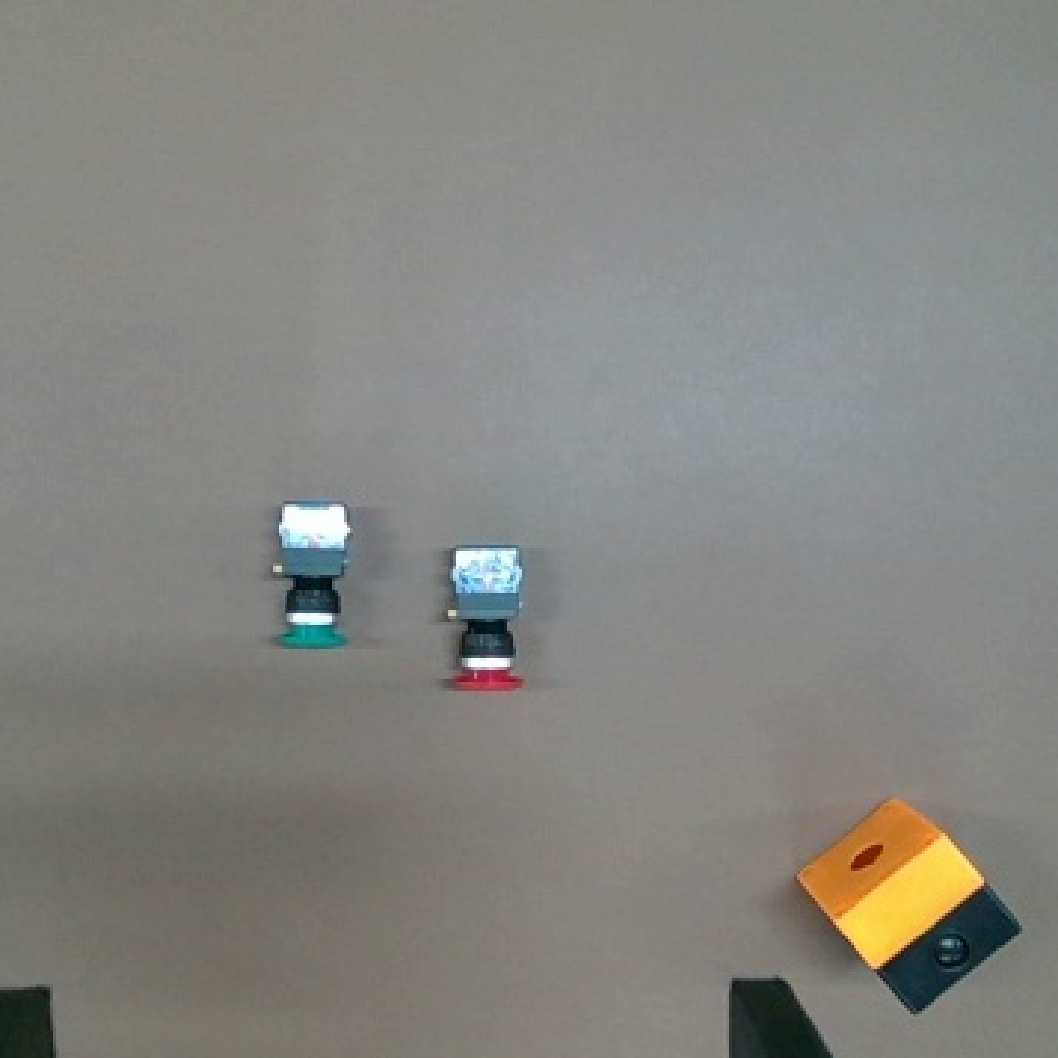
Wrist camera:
Question: the orange block, width
In meters, please. Digits only.
Answer: 0.071

